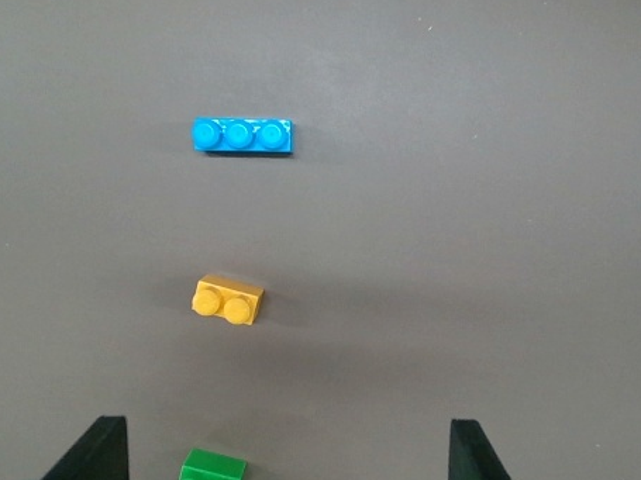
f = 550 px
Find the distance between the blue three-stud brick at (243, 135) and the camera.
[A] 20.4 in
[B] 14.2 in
[A]
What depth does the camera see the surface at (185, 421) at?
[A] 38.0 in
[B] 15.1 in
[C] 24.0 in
[C]
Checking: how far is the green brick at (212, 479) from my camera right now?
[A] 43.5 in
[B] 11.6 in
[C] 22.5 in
[C]
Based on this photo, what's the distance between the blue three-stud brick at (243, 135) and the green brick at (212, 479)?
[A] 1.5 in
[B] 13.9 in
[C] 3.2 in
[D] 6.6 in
[B]
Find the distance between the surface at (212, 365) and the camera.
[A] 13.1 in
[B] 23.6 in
[B]
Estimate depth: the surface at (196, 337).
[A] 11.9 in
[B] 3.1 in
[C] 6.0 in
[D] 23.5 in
[D]
